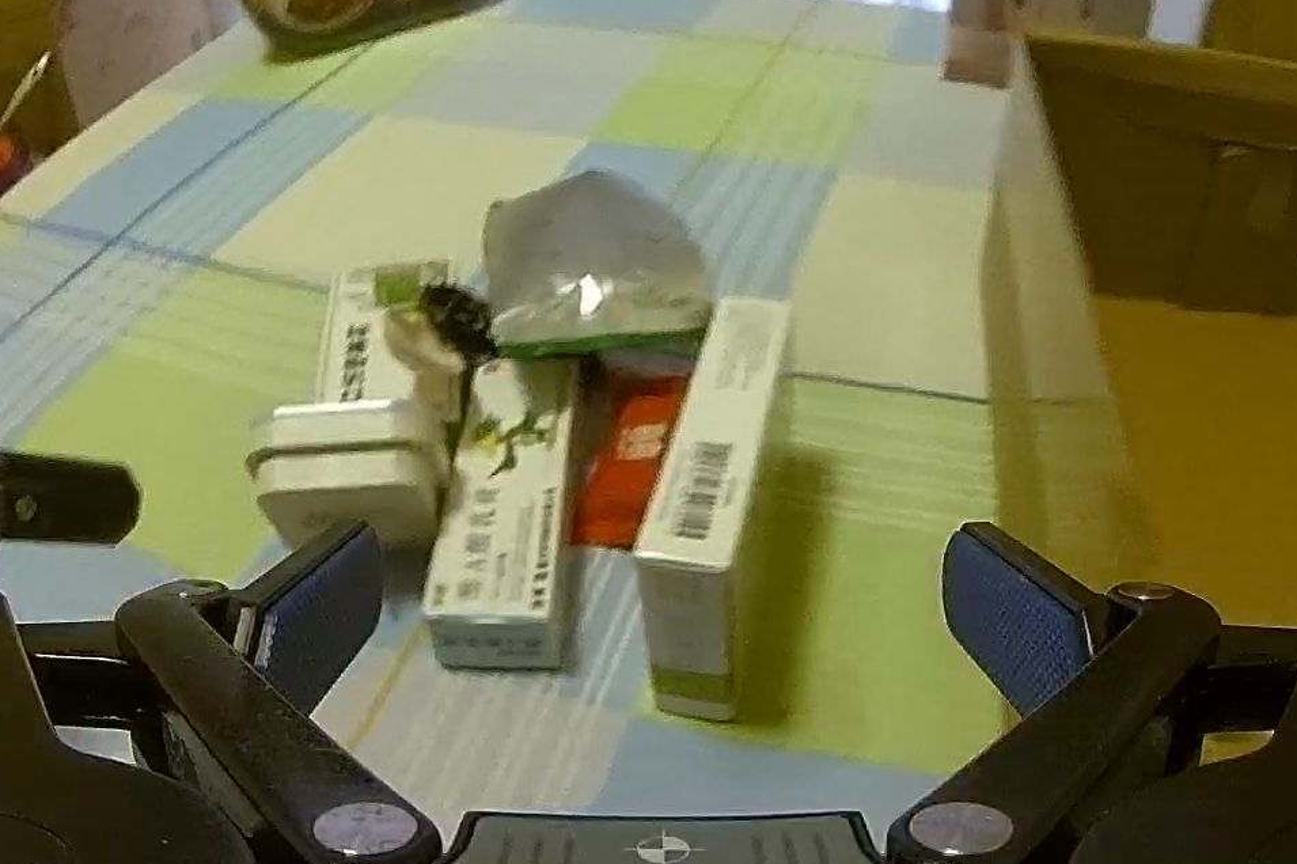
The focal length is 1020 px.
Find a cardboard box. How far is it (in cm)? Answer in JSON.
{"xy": [690, 569], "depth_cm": 24.9}
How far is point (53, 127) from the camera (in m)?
1.181
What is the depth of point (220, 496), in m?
0.361
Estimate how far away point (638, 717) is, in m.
0.286
